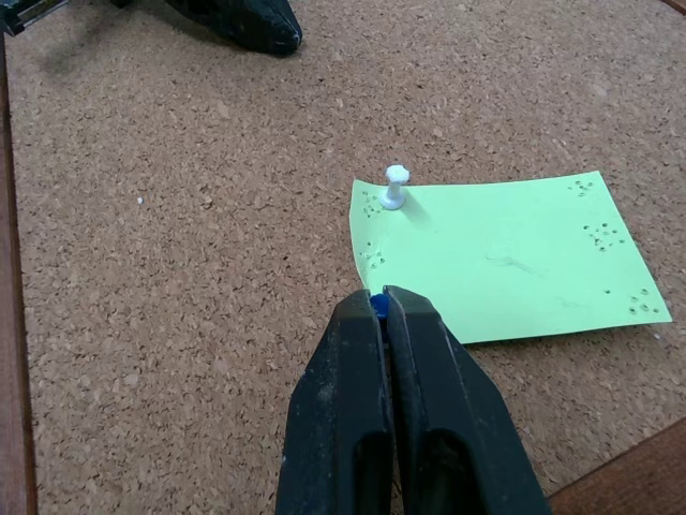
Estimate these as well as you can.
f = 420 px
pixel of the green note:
[504, 263]
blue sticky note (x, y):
no blue sticky note in this image
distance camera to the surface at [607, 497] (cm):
8.8
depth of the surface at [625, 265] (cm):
11.4
